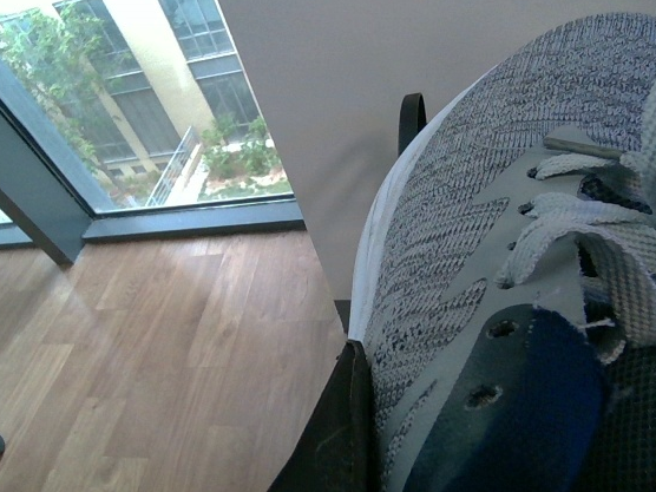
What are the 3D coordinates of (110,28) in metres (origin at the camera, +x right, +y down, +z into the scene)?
(-0.470, -0.469, 1.014)

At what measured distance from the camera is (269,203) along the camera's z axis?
132.9cm

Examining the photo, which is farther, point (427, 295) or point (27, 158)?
point (27, 158)

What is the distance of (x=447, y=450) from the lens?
6.4 centimetres

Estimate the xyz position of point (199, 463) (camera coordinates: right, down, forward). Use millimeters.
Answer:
(-245, 416, 887)

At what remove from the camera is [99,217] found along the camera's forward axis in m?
1.478

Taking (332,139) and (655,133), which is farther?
(332,139)

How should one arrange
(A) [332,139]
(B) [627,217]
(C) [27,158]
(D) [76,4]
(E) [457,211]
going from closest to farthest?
(B) [627,217]
(E) [457,211]
(A) [332,139]
(D) [76,4]
(C) [27,158]

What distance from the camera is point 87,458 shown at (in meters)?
0.948

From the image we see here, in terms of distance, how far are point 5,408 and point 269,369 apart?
0.656 meters

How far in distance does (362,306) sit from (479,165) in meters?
0.045

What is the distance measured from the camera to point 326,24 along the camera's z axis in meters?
0.509

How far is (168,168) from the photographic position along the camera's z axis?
132.0 cm

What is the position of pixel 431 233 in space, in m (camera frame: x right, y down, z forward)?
(0.023, -0.003, 0.106)

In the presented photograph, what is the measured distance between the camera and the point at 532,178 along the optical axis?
0.325 feet

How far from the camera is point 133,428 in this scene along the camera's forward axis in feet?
3.180

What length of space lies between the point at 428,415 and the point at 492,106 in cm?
9.0

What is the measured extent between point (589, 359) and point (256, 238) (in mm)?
1248

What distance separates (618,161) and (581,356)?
43 millimetres

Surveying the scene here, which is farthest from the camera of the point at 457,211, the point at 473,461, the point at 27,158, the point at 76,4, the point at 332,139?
the point at 27,158

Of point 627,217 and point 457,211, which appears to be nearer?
point 627,217

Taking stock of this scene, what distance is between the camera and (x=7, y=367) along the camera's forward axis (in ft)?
3.861

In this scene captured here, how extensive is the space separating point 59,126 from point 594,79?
1427 millimetres
